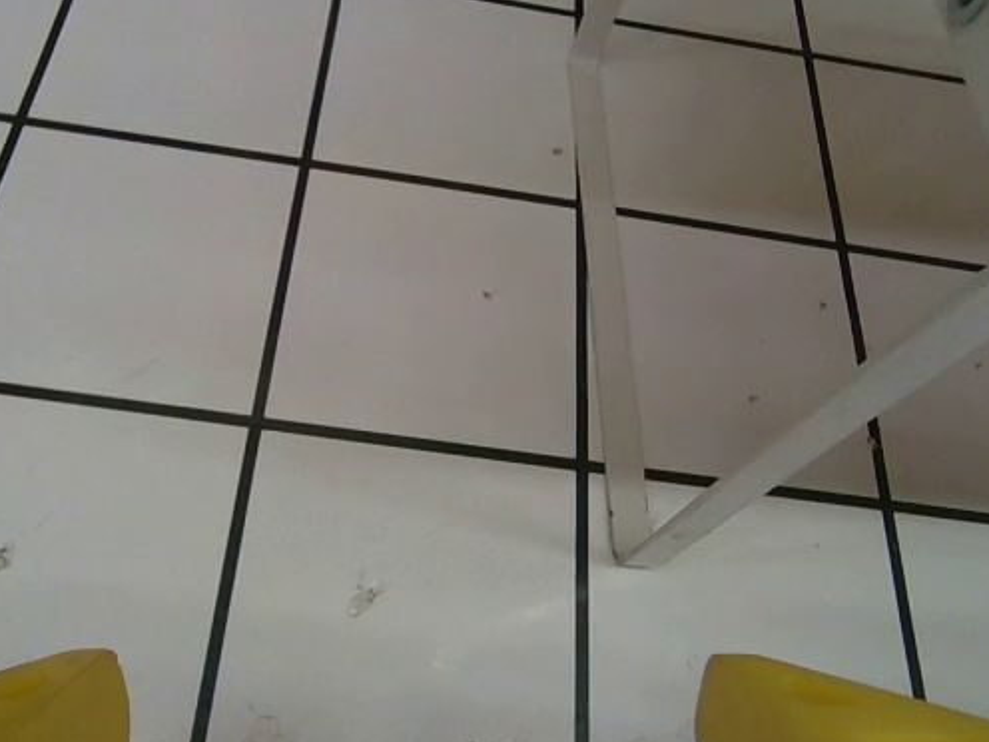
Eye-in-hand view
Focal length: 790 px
Determine if the end effector, advanced 400 mm along its pointing direction, would still be short of the shelf leg at (595, 320). (yes/no) Answer: No.
does the gripper need to shift left to line up with the shelf leg at (595, 320)
(yes/no) Answer: No.
